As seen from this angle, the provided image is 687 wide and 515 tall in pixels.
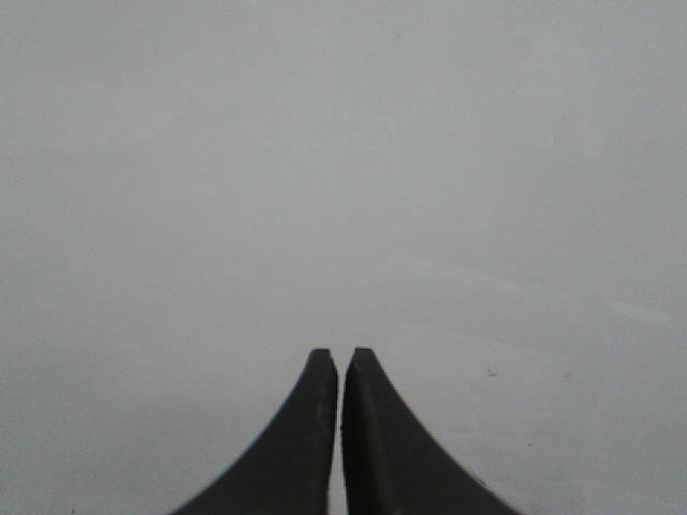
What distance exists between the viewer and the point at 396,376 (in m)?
0.233

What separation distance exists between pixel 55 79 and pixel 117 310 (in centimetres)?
10.1

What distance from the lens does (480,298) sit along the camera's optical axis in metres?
0.224

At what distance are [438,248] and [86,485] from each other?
19.2cm

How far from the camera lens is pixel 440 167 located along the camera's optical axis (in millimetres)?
219

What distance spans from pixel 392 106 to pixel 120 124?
116 mm

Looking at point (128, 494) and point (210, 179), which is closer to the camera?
point (210, 179)

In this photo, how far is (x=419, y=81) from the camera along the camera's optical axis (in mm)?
222

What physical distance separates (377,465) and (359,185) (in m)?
0.156

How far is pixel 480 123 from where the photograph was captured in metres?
0.219

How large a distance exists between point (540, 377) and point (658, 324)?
0.173 ft

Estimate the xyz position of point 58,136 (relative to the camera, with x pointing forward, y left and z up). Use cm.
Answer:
(22.8, 12.2, 4.2)

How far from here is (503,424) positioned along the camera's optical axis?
233 mm

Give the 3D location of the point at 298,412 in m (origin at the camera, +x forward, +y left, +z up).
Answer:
(0.085, 0.007, -0.028)

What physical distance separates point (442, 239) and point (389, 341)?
5.0cm

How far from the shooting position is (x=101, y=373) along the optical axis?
0.233 m

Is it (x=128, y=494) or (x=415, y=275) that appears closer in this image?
(x=415, y=275)

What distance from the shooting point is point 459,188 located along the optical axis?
21.9 cm

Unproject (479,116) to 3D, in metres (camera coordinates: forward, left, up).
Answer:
(0.218, -0.056, 0.049)

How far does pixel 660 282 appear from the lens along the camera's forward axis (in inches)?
8.68
